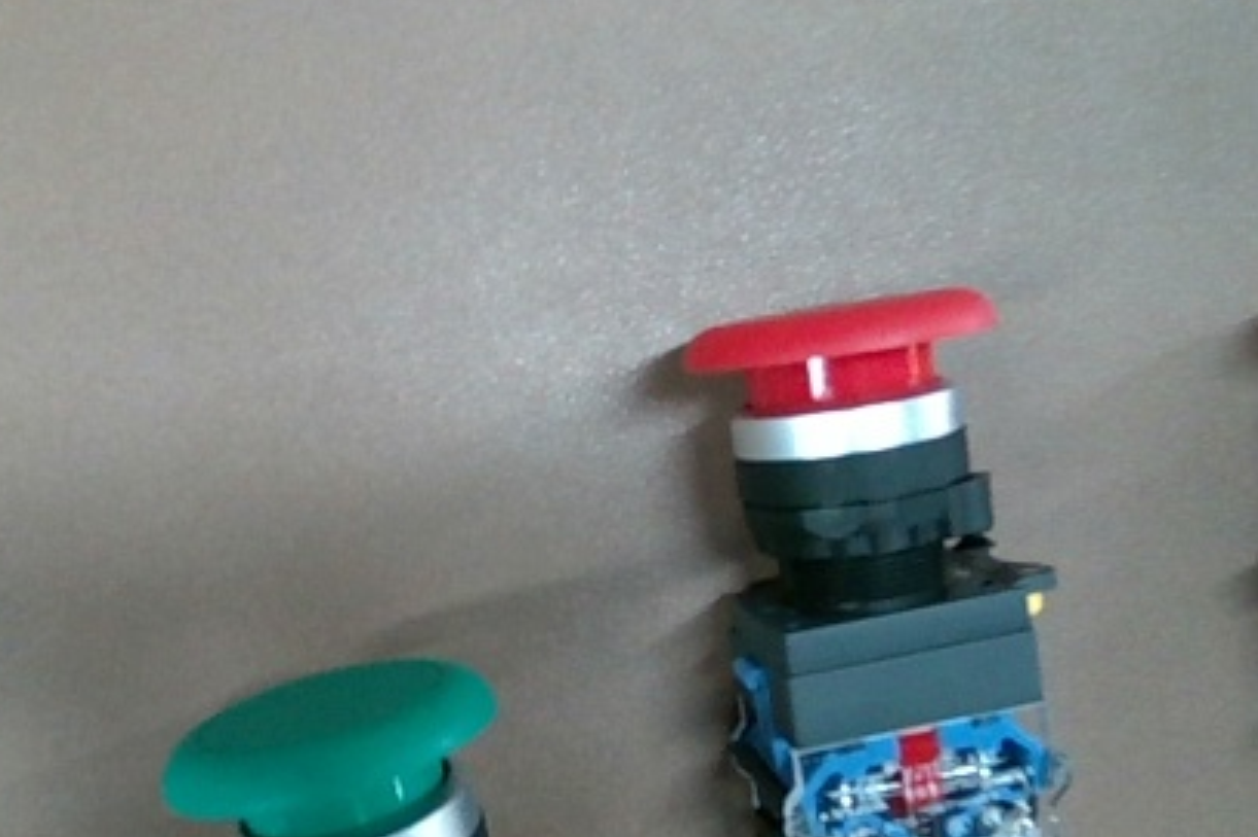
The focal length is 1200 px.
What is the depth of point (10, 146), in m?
0.16
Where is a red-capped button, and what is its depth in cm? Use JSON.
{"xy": [845, 350], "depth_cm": 13.6}
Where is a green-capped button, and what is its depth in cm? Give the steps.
Position in the image: (323, 764)
Edge pixels: (178, 812), (495, 706)
Size in the image = √((495 - 178)² + (812 - 706)²) = 334 px
True size ≈ 3.9 cm
Depth = focal length × true size / size in the image = 1200 × 3.9 / 334 = 14.0 cm
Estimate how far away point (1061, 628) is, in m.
0.18
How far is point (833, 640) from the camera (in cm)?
14.5
